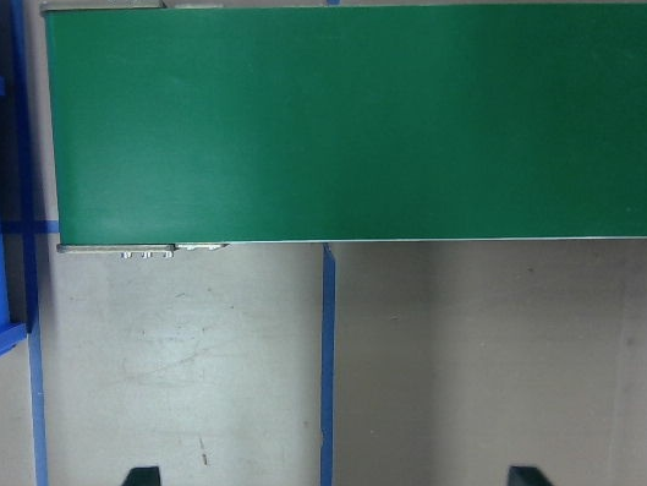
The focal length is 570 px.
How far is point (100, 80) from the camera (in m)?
0.37
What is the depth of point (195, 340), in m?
0.47
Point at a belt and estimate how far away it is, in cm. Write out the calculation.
Location: (366, 114)
Edges: (364, 8), (366, 239)
Span in pixels = √((366 - 364)² + (239 - 8)²) = 231 px
True span ≈ 14.9 cm
Distance = focal length · true span / span in pixels = 570 · 14.9 / 231 = 36.8 cm
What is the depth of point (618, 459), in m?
0.48
